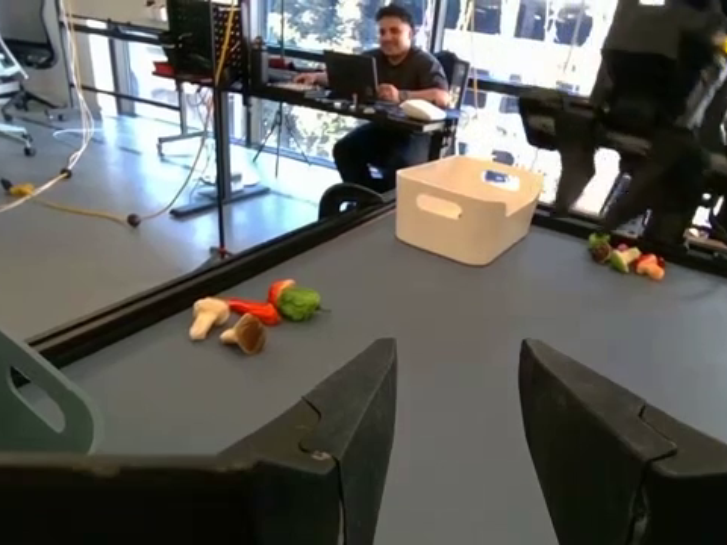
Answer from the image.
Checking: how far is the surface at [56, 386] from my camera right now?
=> 21.4 centimetres
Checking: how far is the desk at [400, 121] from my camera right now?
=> 198.1 centimetres
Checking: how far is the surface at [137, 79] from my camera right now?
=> 404.2 centimetres
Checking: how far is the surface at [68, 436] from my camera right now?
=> 21.5 centimetres
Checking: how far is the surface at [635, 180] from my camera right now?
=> 30.1 centimetres
